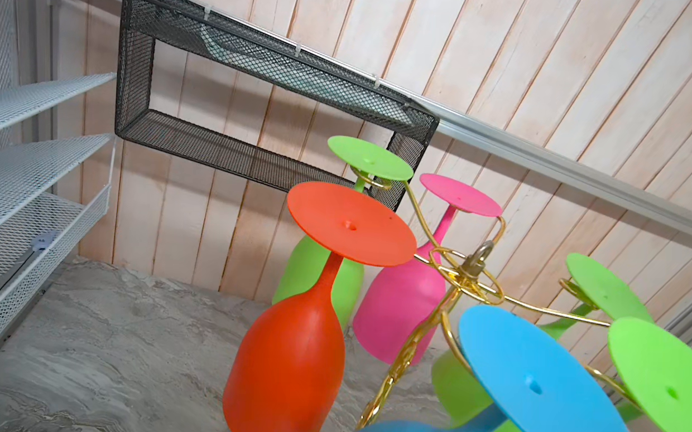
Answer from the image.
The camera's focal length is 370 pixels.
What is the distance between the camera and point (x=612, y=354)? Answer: I'd say 8.1 inches.
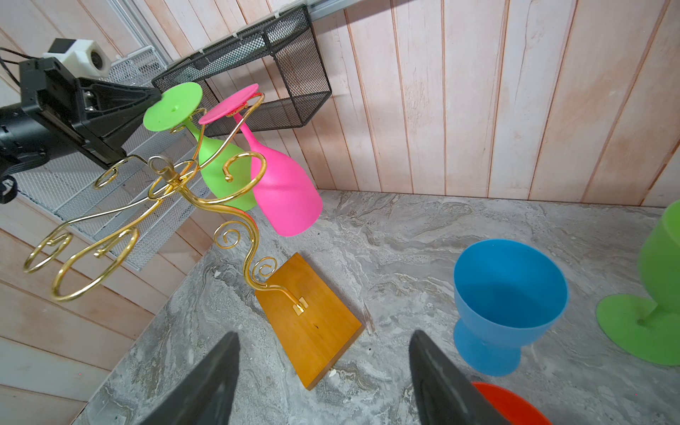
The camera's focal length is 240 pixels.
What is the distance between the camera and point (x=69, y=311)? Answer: I'd say 20.6 inches.
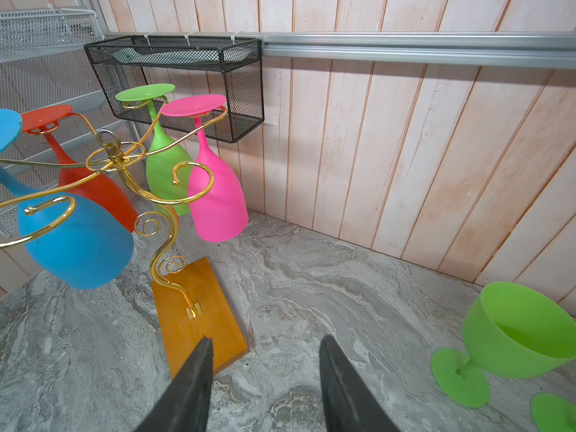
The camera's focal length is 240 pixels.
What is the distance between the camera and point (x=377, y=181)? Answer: I'd say 20.1 inches.
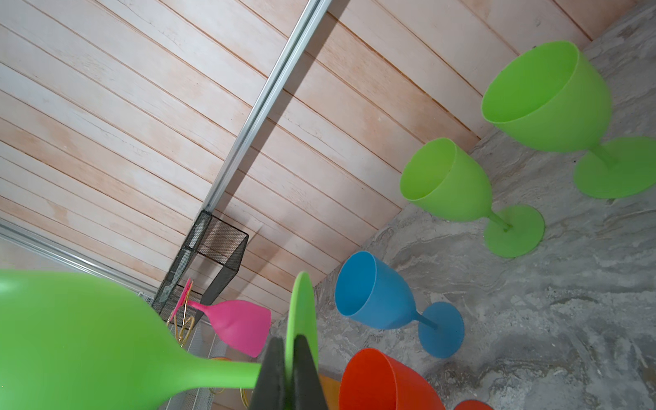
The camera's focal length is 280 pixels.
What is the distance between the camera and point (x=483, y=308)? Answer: I'd say 16.2 inches.
